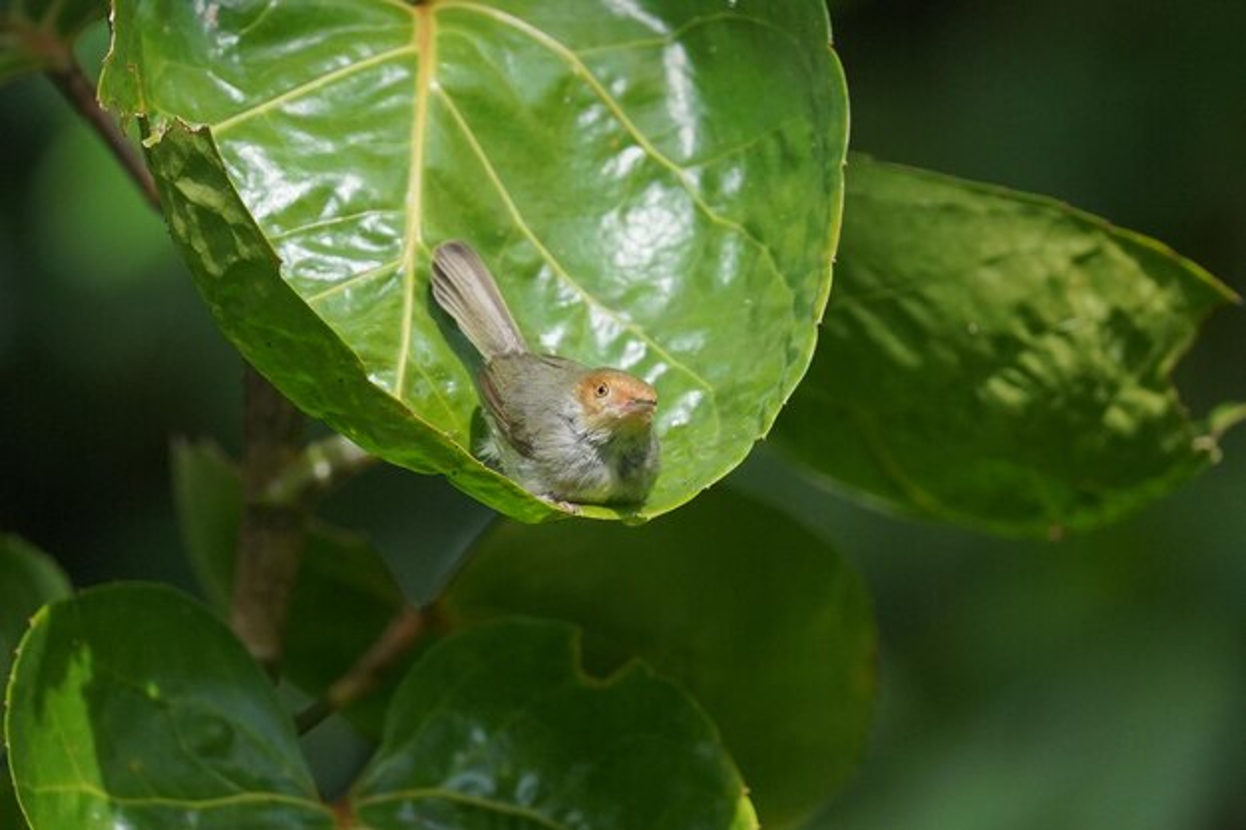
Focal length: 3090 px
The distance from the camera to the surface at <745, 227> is 32.4 inches.
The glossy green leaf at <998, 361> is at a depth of 35.4 inches.
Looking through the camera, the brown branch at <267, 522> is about 35.2 inches away.
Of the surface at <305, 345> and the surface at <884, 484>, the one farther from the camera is the surface at <884, 484>.
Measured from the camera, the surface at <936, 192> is 34.7 inches away.
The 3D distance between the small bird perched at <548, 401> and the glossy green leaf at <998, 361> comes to 5.3 inches.
